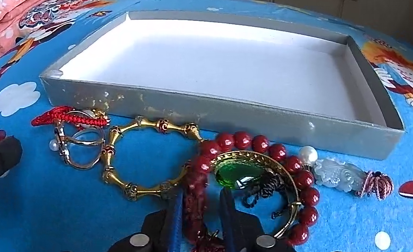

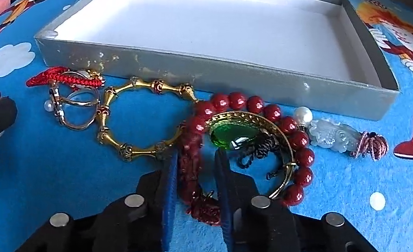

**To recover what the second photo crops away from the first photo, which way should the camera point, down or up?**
up

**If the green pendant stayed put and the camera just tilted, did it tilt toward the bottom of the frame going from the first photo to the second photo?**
yes

